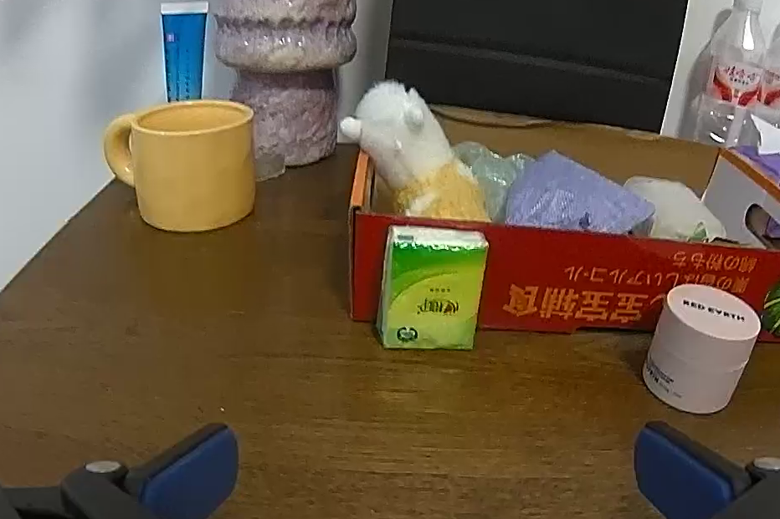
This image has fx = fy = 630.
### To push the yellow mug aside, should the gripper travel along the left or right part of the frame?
left

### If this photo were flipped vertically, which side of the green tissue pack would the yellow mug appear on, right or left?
left

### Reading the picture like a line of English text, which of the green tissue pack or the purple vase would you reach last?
the green tissue pack

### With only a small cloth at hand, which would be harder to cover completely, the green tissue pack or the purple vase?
the purple vase

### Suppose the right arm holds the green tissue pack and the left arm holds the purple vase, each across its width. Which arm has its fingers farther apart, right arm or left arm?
left arm

